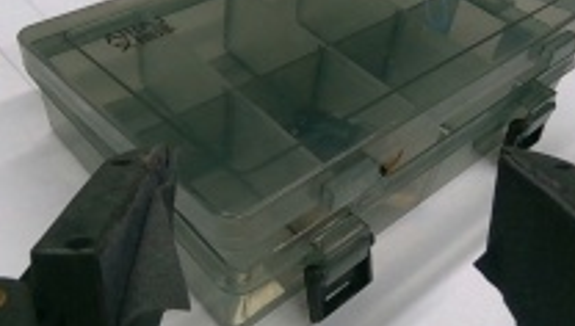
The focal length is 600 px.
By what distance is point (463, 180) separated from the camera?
0.850 ft

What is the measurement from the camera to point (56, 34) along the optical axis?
225 mm

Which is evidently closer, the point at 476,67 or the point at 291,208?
the point at 291,208

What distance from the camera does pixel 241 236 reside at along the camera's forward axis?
0.156 m

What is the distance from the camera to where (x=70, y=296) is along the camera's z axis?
0.069m

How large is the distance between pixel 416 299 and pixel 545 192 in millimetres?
136

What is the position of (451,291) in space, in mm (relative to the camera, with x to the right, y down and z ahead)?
(59, 47, 219)

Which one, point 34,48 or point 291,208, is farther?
point 34,48

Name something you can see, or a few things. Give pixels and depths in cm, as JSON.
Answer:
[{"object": "organiser box", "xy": [310, 92], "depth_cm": 25.8}]

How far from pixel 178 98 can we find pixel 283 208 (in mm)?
70

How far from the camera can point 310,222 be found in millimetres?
177

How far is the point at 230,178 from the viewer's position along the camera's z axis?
0.538 ft

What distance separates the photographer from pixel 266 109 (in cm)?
24.2

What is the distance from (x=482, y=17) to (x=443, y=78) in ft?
0.292

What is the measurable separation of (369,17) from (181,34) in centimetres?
8.8

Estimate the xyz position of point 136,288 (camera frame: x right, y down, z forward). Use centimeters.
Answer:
(-2.1, 1.7, 8.2)

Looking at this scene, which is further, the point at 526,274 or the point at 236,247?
the point at 236,247

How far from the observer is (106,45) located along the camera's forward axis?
223 millimetres
